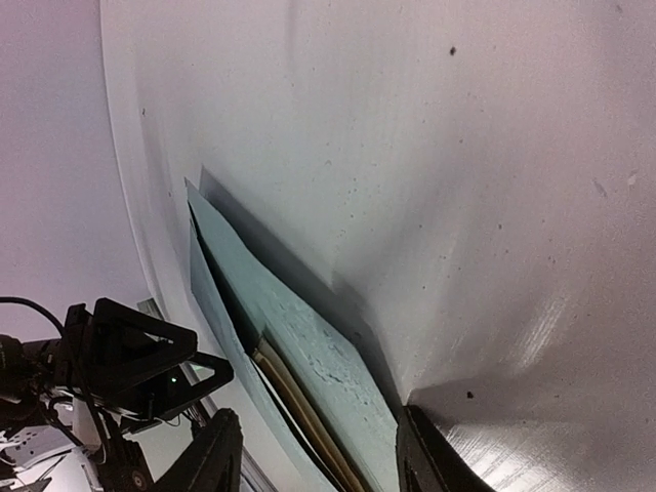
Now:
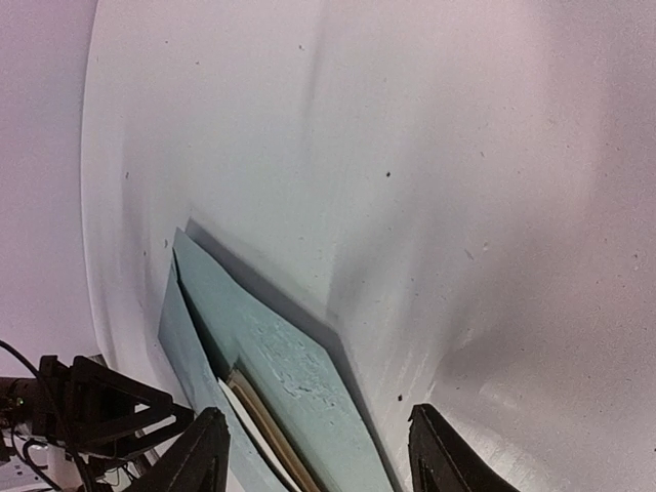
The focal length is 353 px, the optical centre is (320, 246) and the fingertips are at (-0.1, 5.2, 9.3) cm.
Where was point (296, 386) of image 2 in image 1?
[326, 372]
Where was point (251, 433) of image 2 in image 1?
[283, 409]
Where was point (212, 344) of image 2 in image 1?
[238, 307]
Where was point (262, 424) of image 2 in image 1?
[294, 402]
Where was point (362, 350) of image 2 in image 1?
[397, 343]
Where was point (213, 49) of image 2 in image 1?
out of view
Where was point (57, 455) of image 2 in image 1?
[82, 412]
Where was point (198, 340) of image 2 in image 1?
[222, 303]
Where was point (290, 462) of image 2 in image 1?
[323, 443]
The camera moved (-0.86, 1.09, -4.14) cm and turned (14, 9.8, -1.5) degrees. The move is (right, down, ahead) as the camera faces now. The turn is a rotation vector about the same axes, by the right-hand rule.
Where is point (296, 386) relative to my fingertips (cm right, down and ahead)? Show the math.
Match in image 1: (326, 372)
Lens distortion: small
Corrected for the turn = (326, 372) rotated by (-14, -9.8, 1.5) degrees = (257, 483)
Disparity in y = 483 - 386 = 97 px
Pixels from centre = 483 - 246 = 237 px
Depth = (focal length × move down - pixels from centre × move ahead) / disparity = (353 × 1.09 - 237 × (-4.14)) / 97 = (384.77 - (-981.18)) / 97 = 1365.95 / 97 = 14.1 cm
Right of the camera ≈ -1.0 cm
Down from the camera ≈ 5.9 cm
Offset = (right, down, depth) - fingertips = (-1.0, 5.9, 14.1) - (-0.1, 5.2, 9.3) = (-0.9, 0.7, 4.8) cm
If I closed now, would that point be between the fingertips? no
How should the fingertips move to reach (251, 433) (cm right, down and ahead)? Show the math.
Match in image 1: (283, 409)
Lens distortion: too large to triangulate
Estimated depth ≈ 17.7 cm
Right of the camera ≈ -3.9 cm
Down from the camera ≈ 10.5 cm
Offset = (right, down, depth) - fingertips = (-3.9, 10.5, 17.7) - (-0.1, 5.2, 9.3) = (-3.8, 5.3, 8.4) cm
If I closed now, would that point be between the fingertips? no
